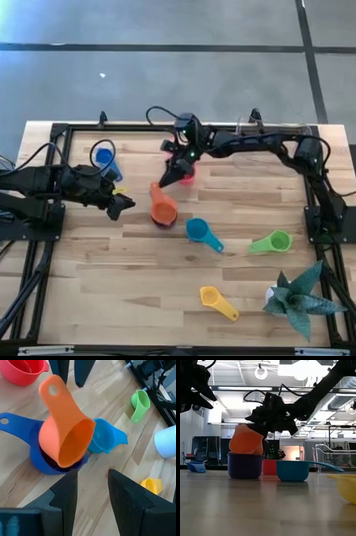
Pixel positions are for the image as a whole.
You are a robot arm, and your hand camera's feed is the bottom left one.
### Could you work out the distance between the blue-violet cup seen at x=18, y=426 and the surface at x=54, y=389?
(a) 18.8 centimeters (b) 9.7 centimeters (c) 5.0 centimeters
(b)

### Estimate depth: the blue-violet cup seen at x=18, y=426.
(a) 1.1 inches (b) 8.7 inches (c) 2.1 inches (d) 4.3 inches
(b)

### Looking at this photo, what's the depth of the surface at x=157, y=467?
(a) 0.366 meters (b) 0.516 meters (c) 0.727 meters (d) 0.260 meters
(b)

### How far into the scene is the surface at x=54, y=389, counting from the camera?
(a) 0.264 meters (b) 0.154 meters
(b)

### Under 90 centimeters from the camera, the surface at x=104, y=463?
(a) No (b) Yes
(b)

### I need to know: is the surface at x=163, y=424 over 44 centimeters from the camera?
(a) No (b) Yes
(b)

